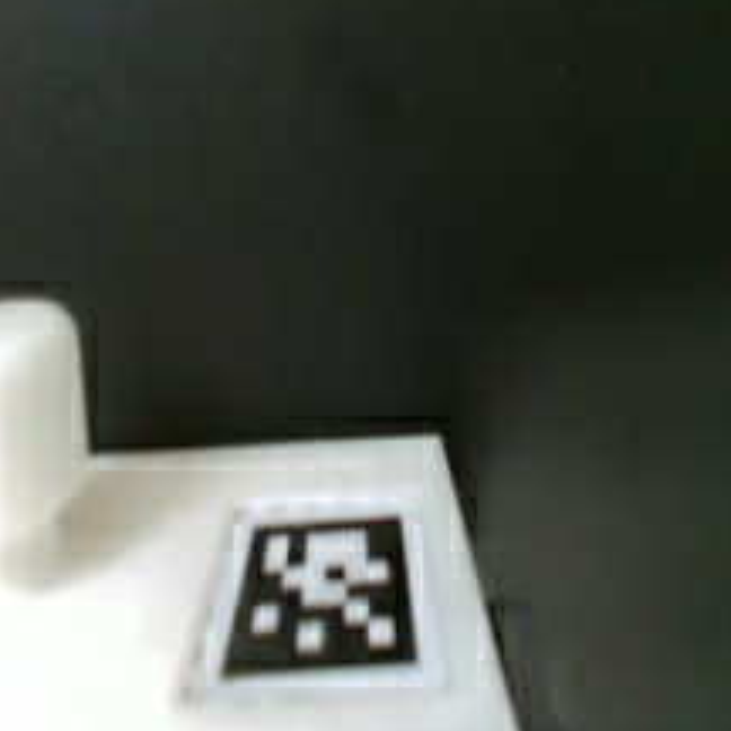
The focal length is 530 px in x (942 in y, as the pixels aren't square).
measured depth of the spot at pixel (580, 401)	9.3 cm
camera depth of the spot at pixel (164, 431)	8.9 cm
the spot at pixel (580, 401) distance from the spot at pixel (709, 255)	2.5 cm
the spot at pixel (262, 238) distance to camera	8.5 cm
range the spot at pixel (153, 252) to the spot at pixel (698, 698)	11.2 cm
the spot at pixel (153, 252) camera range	8.4 cm
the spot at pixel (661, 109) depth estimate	8.6 cm
